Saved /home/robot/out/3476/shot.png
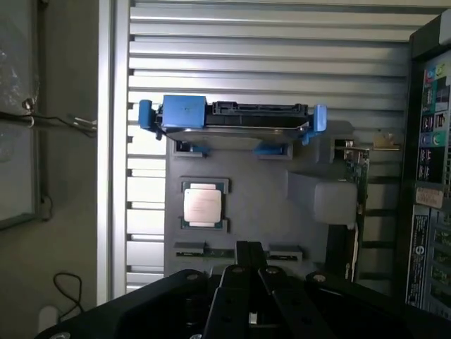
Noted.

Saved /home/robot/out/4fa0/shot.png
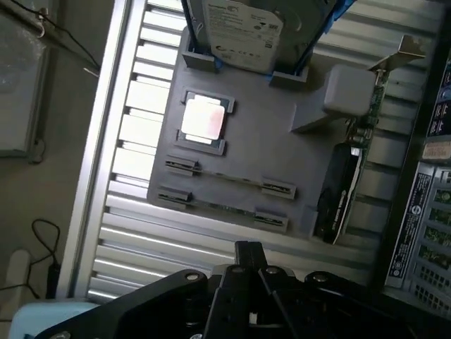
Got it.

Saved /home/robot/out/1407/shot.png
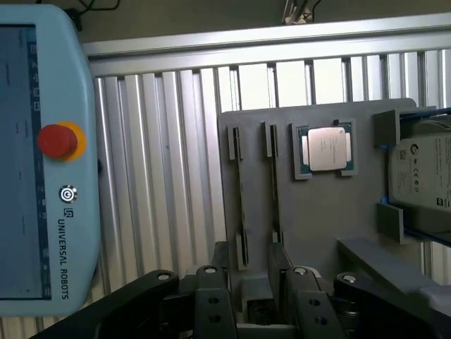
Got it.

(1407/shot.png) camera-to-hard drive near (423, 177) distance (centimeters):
23.8
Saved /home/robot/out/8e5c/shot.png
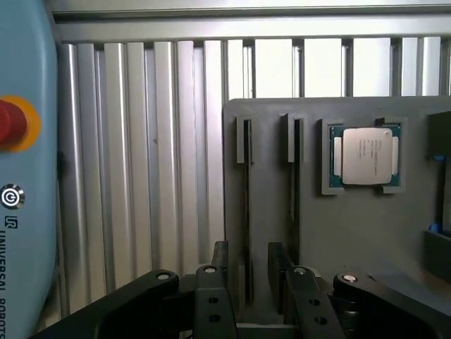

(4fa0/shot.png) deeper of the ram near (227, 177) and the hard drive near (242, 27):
ram
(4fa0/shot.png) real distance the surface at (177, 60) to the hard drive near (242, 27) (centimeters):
11.8
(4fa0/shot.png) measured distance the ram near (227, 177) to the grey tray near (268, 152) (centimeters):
5.3
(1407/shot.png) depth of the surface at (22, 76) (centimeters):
25.7
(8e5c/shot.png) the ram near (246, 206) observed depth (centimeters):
22.3
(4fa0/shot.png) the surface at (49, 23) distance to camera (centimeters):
50.6
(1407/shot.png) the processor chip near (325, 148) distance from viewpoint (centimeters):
27.8
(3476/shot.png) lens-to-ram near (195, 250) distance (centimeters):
31.0
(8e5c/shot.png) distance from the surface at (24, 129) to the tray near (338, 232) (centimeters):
24.1
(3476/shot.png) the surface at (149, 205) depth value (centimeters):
34.3
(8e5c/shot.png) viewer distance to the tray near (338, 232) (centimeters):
22.5
